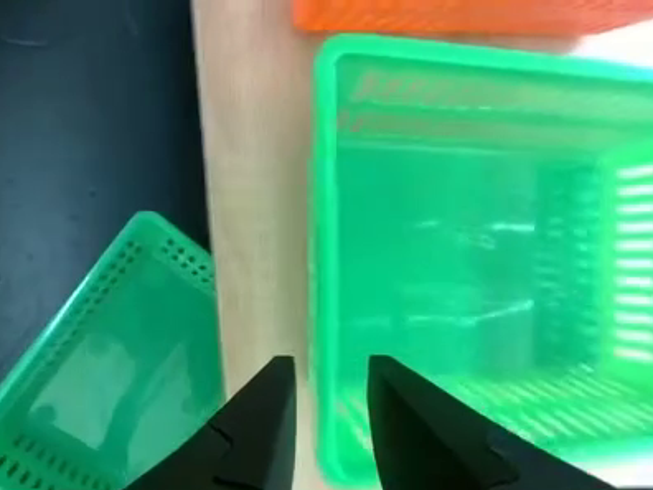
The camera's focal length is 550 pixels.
The horizontal offset in the image from the tool tip to the green basket at pixel x=544, y=248 is 99 millimetres right.
The gripper's remaining advance to be level with the green basket at pixel x=544, y=248 is 134 millimetres.
